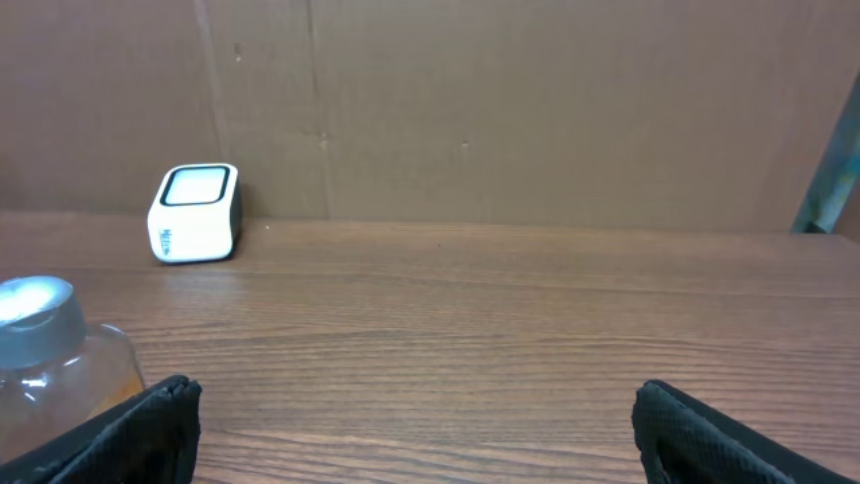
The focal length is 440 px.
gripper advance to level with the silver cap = 6.3 cm.
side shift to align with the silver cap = Left 14.7 cm.
